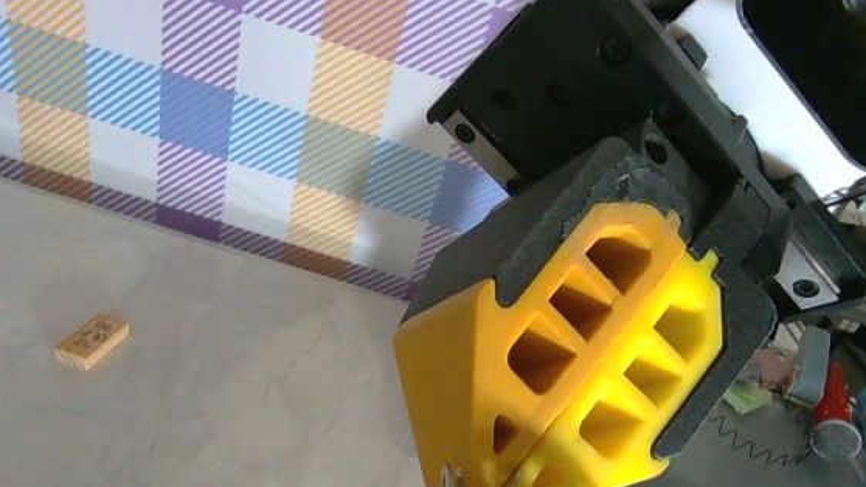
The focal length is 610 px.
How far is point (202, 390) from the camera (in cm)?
55.4
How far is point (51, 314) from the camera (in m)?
0.57
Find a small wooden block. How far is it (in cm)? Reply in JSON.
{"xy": [104, 332], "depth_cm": 55.4}
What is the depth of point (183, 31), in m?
0.68
